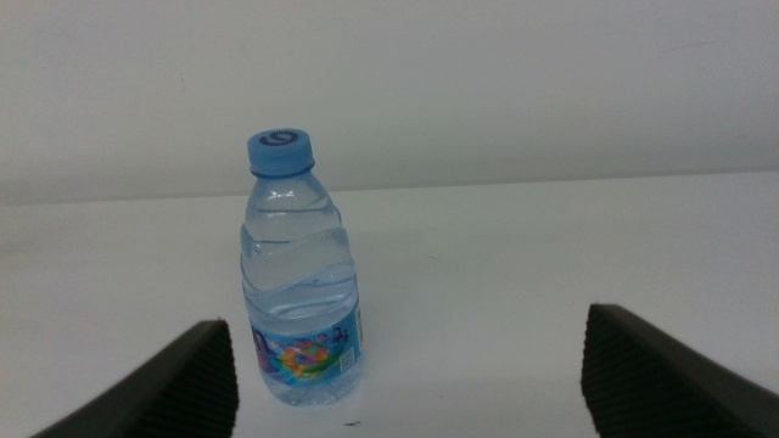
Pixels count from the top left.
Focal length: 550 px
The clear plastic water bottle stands 156 mm high.
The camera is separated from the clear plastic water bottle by 291 mm.
